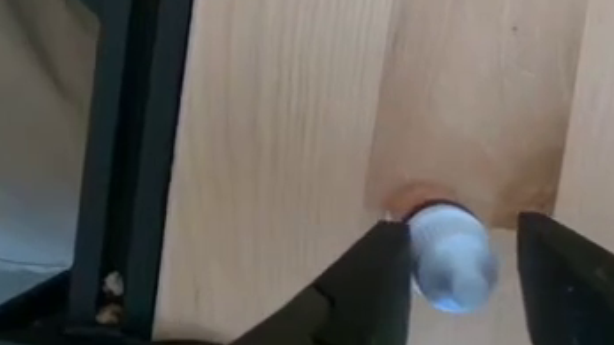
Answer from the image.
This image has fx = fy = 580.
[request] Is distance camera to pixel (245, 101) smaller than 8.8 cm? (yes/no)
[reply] no
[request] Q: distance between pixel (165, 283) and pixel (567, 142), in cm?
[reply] 10.2 cm
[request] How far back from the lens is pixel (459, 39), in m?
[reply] 0.131 m
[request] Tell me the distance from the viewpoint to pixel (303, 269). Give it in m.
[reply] 0.142 m
